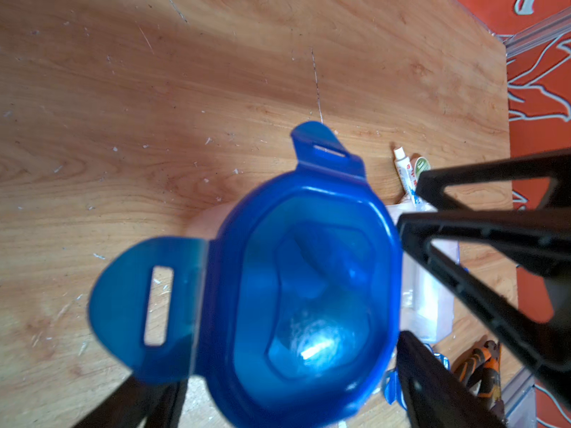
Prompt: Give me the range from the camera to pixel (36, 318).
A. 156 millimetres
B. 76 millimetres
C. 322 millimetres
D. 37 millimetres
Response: A. 156 millimetres

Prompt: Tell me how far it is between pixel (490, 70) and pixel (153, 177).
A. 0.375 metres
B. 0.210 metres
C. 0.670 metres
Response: C. 0.670 metres

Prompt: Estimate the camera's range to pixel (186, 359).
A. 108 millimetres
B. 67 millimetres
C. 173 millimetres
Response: B. 67 millimetres

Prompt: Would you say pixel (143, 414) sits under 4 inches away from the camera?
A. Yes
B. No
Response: A. Yes

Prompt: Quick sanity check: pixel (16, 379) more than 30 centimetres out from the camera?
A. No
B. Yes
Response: A. No

